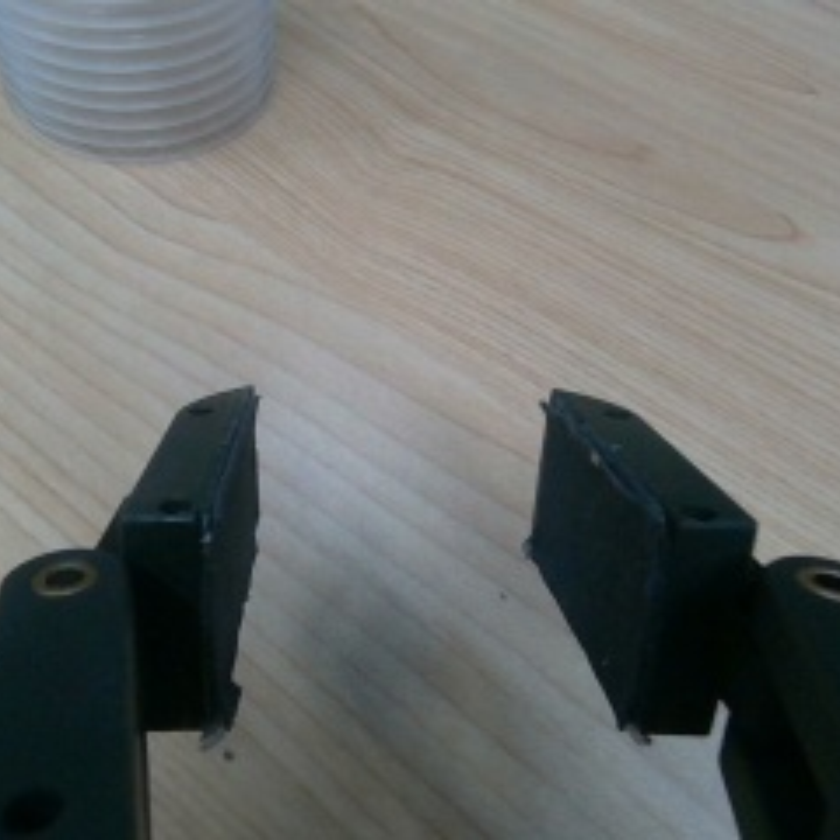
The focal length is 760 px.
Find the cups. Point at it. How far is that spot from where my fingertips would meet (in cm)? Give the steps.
Where the fingertips would meet: pixel (384, 463), depth ≈ 11.2 cm
Cups: pixel (131, 68), depth ≈ 16.5 cm
Ahead = object depth − fingertip depth = 16.5 − 11.2 = 5.3 cm
Right of the fingertips ≈ -5.1 cm
Down from the fingertips ≈ -8.3 cm
Total distance = √(ahead² + right² + down²) = √(5.3² + (-5.1)² + (-8.3)²) = 11.1 cm
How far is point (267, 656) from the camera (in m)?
0.123
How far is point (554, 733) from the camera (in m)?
0.120
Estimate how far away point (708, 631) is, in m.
0.072
